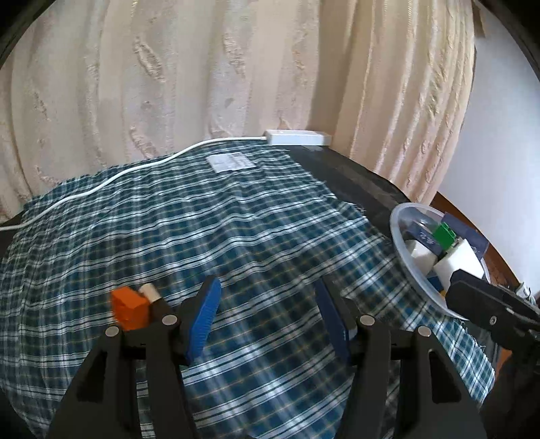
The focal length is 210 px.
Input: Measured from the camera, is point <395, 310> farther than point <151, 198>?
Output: No
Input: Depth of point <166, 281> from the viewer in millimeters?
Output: 189 mm
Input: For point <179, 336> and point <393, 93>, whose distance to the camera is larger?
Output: Point <393, 93>
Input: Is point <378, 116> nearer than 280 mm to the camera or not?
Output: No
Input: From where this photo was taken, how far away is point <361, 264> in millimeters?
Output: 228 mm
